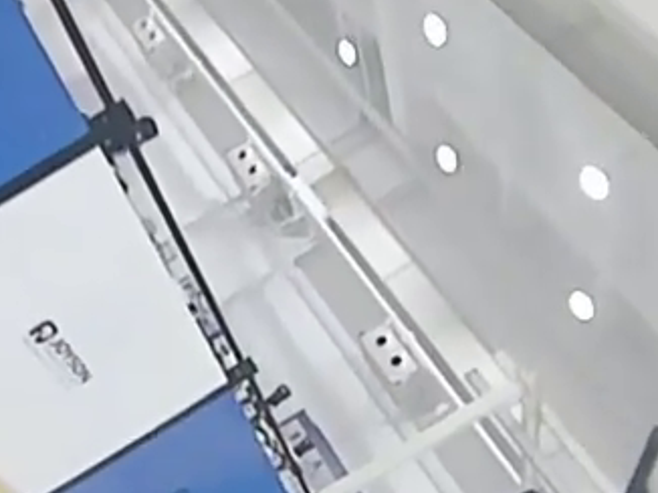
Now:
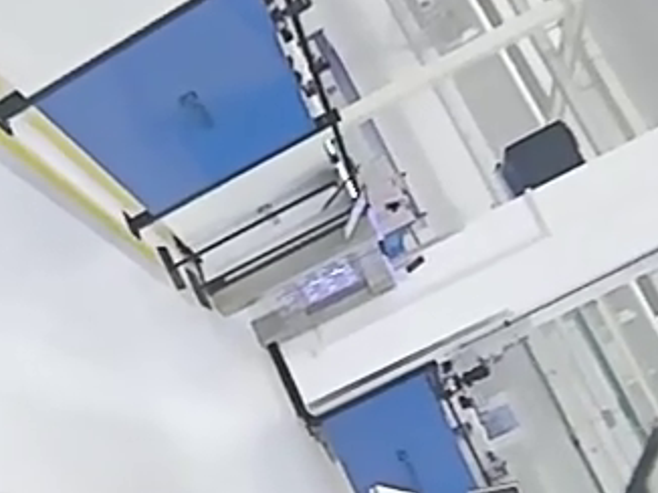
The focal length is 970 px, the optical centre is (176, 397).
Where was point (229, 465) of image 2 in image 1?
out of view
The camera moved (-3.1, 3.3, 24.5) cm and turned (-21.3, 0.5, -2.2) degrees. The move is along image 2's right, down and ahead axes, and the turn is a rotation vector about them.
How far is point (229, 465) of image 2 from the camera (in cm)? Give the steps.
Match in image 1: out of view, so can't triangulate
Depth by eye ≈ 438.5 cm
